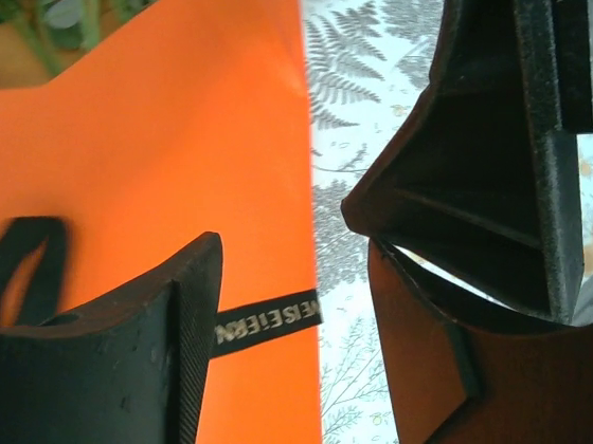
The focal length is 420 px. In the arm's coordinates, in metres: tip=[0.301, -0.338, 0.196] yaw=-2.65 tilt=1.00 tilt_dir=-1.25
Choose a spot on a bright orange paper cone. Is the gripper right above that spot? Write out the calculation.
Bright orange paper cone: pixel (171, 137)
Where the gripper would land: (248, 240)
Error right in the image ≈ -0.051 m
Error up in the image ≈ 0.066 m
Image right, in the arm's axes = (cos(yaw), sin(yaw)) = (cos(-2.65), sin(-2.65)) = (-0.882, -0.472)
Image up, in the arm's axes = (-sin(yaw), cos(yaw)) = (0.472, -0.882)
Move = error right * image right + error up * image up = -0.051 * (-0.882, -0.472) + 0.066 * (0.472, -0.882) = (0.076, -0.034) m
New position = tip + move = (0.301, -0.338) + (0.076, -0.034) = (0.377, -0.372) m
Length of the move = sqrt(0.076^2 + (-0.034)^2) = 0.083 m
Lined up (within 0.02 m)? 0.083 >= 0.02, so no
